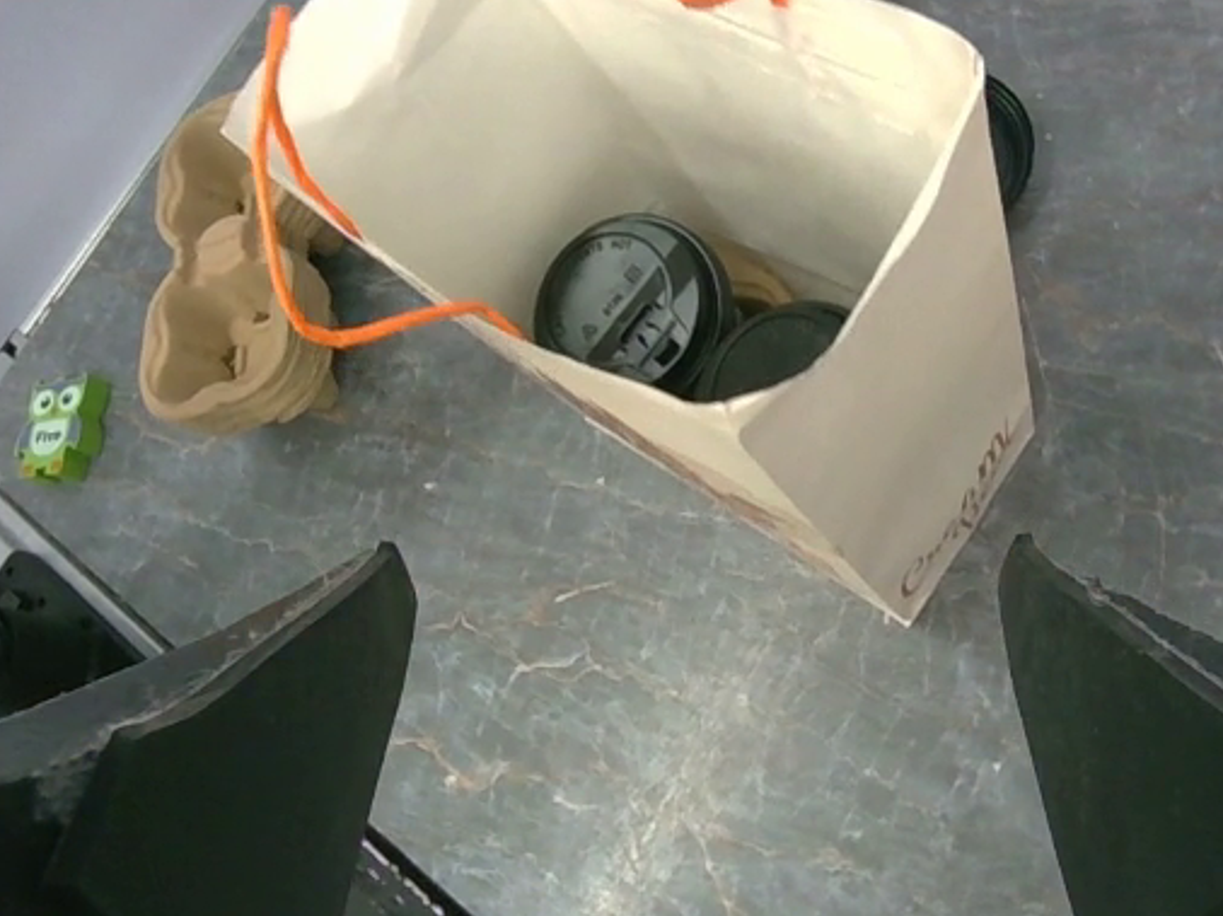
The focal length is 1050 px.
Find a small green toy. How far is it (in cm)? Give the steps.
Position in the image: (68, 404)
Endpoints: (55, 480), (69, 377)
Span in the image = sqrt((69 - 55)^2 + (480 - 377)^2) = 104 px
Real span: about 7.0 cm
Distance from the camera = focal length * real span / span in the image = 1050 * 7.0 / 104 = 70.7 cm
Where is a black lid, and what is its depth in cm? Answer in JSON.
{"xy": [632, 300], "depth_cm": 44.2}
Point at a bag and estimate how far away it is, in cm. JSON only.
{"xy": [518, 97], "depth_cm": 41.0}
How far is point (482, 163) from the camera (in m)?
0.415
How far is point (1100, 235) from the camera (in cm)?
51.3
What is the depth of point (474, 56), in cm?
38.6
